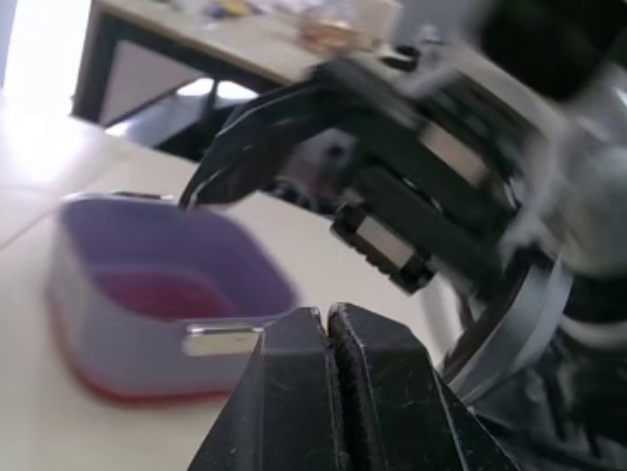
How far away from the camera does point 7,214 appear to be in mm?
535

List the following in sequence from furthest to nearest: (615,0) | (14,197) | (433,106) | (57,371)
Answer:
(14,197) → (57,371) → (433,106) → (615,0)

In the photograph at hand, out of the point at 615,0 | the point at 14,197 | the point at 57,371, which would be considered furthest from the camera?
the point at 14,197

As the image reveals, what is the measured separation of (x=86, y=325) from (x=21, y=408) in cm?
6.1

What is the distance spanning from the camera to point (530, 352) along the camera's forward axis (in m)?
0.188

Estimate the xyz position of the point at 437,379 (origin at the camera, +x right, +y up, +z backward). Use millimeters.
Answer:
(13, -15, -72)

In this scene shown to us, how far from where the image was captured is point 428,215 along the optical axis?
0.619 feet

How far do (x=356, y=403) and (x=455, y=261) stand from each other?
0.130 metres

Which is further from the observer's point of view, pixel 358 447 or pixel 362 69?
pixel 362 69

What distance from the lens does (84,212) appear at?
1.509ft

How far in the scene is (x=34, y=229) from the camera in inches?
20.87

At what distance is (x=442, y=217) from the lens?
0.187 m

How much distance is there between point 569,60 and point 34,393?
0.336 metres

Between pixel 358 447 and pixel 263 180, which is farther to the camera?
pixel 263 180

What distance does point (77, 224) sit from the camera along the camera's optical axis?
18.01 inches

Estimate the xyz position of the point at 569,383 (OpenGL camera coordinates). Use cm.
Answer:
(12.3, -7.2, -32.9)

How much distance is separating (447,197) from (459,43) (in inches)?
1.65

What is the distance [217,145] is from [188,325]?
0.205 metres

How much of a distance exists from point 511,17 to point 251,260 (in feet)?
1.105

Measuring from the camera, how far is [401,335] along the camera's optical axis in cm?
8.0

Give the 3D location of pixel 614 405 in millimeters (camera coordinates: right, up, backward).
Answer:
(142, -81, -324)

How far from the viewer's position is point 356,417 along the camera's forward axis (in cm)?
6.7

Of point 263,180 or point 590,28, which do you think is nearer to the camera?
point 590,28
